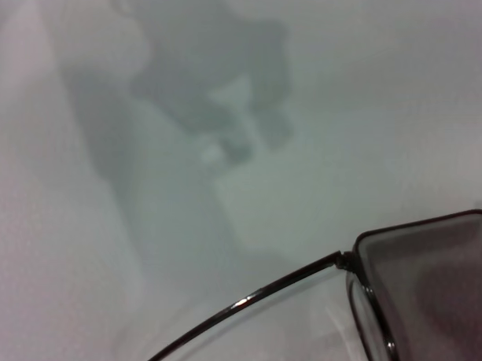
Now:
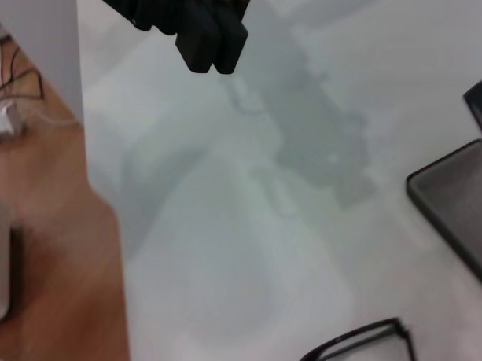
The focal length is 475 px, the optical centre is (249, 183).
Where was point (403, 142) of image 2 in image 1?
[377, 188]
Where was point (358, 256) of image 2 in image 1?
[256, 343]
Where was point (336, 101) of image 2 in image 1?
[309, 88]
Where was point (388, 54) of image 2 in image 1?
[407, 38]
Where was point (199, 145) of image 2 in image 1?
[99, 88]
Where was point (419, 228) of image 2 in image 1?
[351, 330]
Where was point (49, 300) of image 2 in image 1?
out of view
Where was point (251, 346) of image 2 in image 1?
out of view
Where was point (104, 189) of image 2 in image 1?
out of view
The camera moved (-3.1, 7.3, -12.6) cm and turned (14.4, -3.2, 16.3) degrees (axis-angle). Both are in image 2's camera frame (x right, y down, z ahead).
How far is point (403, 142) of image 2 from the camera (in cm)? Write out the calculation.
Same point in image 1: (377, 188)
Lens distortion: small
Corrected for the turn = (377, 188) rotated by (-14.4, 3.2, -16.3) degrees = (423, 267)
Shift in y = 267 − 142 = 125 px
Pixels from centre = 267 − 183 = 84 px
Depth = (focal length × move down − pixels from centre × move ahead) / shift = (475 × 7.3 − 84 × (-12.6)) / 125 = (3467.5 − (-1058.4)) / 125 = 4525.9 / 125 = 36.2 cm
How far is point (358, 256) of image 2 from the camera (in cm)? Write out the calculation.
Same point in image 1: (256, 343)
Lens distortion: small
Corrected for the turn = (256, 343) rotated by (-14.4, 3.2, -16.3) degrees = (354, 477)
Shift in y = 477 − 256 = 221 px
Pixels from centre = 477 − 183 = 294 px
Depth = (focal length × move down − pixels from centre × move ahead) / shift = (475 × 7.3 − 294 × (-12.6)) / 221 = (3467.5 − (-3704.4)) / 221 = 7171.9 / 221 = 32.5 cm
